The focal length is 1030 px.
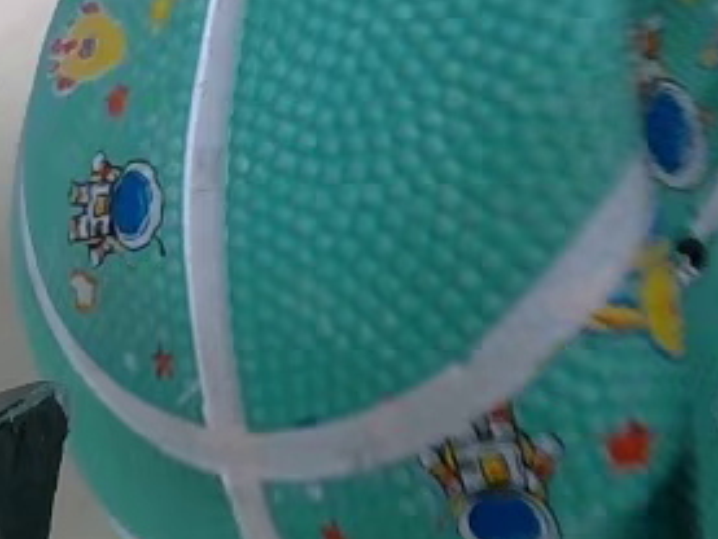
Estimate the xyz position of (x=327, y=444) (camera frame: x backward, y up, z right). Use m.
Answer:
(-0.092, -0.016, -0.003)

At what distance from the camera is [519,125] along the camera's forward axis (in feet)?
0.273

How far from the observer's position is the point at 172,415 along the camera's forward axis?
0.337 ft

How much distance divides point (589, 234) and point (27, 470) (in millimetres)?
51

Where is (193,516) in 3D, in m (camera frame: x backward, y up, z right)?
(-0.106, -0.026, -0.017)

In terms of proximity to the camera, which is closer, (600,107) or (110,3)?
(600,107)

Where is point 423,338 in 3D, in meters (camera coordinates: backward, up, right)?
(-0.087, -0.006, 0.005)

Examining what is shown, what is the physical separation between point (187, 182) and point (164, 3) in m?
0.019

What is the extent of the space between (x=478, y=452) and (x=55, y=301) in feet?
0.165

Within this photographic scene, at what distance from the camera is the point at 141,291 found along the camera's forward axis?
0.337ft

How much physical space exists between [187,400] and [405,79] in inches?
1.50

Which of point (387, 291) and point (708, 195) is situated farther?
point (708, 195)

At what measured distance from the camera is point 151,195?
0.102 m

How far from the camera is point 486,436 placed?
87mm

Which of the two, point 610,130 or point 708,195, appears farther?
point 708,195

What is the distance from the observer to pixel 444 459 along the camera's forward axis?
0.088 meters

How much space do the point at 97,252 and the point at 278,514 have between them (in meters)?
0.033

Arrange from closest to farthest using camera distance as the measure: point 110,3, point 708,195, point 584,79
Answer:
point 584,79 < point 110,3 < point 708,195

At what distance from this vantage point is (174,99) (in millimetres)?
101

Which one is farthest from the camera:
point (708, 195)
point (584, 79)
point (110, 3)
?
point (708, 195)

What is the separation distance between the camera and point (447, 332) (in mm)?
86

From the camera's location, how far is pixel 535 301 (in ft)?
0.278

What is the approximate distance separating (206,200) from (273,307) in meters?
0.013
